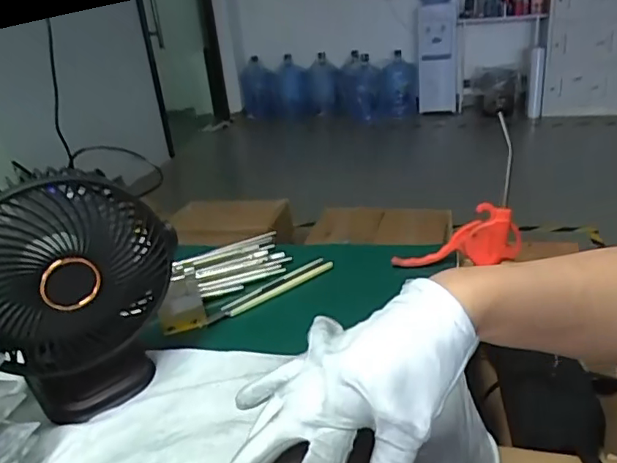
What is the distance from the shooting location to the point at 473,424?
1.315ft

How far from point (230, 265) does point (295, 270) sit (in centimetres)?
8.2

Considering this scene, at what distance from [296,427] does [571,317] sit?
0.557 ft

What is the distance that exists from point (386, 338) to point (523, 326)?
0.086 metres

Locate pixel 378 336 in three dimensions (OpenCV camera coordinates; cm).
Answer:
(3.8, 5.7, 29.1)

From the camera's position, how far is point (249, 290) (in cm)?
58.1

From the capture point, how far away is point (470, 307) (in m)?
0.289

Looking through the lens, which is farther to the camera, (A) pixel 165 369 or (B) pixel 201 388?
(A) pixel 165 369

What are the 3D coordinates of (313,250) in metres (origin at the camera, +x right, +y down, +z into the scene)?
(0.006, 0.022, 0.610)

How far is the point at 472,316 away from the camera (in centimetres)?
28.8

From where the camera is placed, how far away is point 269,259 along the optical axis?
2.043ft

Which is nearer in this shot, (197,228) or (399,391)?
(399,391)

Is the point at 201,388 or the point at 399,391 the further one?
the point at 201,388

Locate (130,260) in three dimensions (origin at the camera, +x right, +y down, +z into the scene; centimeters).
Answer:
(-13.9, 2.3, 43.3)

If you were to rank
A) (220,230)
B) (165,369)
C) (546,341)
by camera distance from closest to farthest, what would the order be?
(546,341)
(165,369)
(220,230)

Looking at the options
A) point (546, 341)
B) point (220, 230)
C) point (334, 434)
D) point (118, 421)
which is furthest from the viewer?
point (220, 230)

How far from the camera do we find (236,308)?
21.27 inches

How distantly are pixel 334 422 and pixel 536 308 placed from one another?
13.1 cm

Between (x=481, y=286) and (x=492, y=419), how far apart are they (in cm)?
42.5

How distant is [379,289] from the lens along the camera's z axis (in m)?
0.579

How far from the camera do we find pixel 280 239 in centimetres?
169.1

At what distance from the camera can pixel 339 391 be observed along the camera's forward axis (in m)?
0.272
